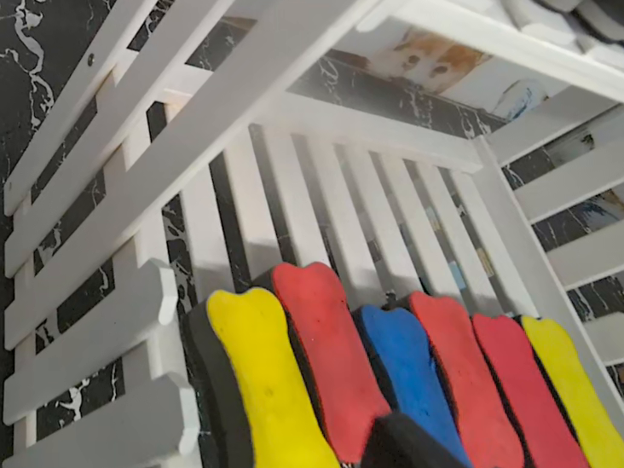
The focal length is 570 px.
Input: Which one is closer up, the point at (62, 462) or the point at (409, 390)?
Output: point at (62, 462)
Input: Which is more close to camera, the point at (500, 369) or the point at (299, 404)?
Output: point at (299, 404)
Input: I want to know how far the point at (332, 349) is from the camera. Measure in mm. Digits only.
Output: 258
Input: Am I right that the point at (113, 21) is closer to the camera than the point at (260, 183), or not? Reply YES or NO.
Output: YES
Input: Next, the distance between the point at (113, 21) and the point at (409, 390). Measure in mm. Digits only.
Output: 192
